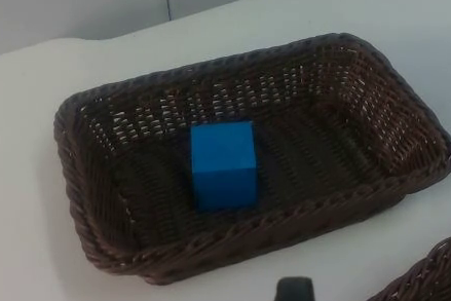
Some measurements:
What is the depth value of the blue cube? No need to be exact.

Roughly 48 cm

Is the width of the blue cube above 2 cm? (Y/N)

Y

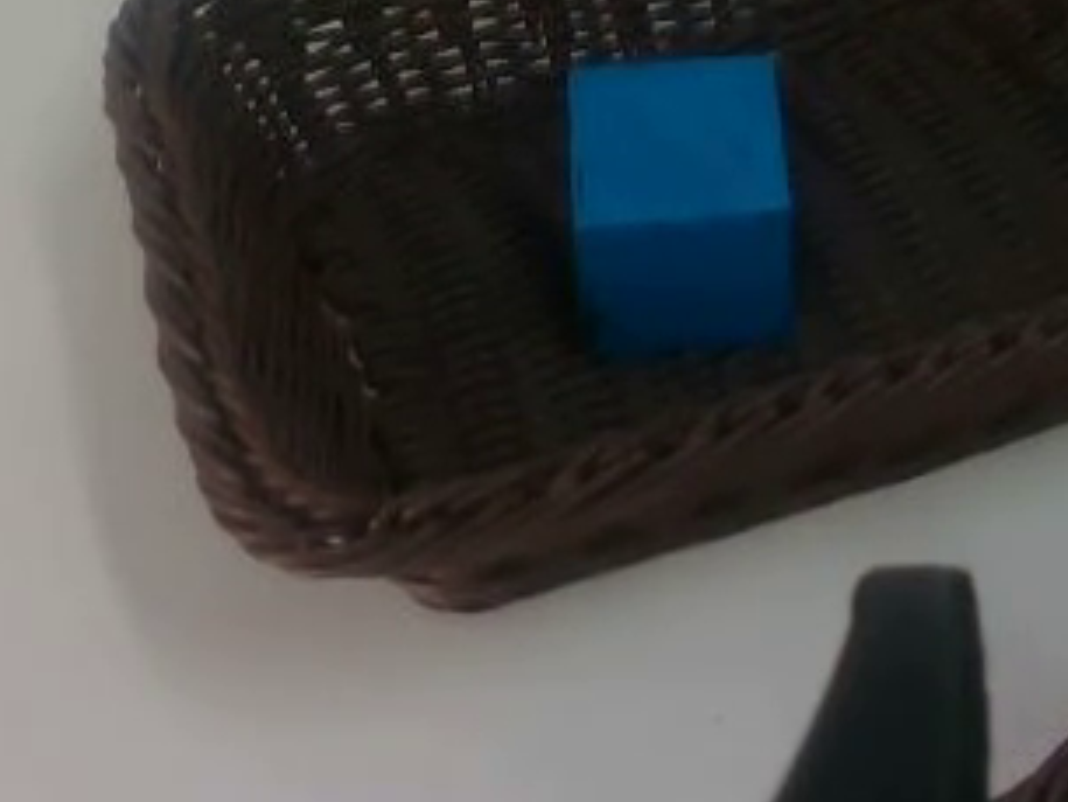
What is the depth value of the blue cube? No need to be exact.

Roughly 48 cm

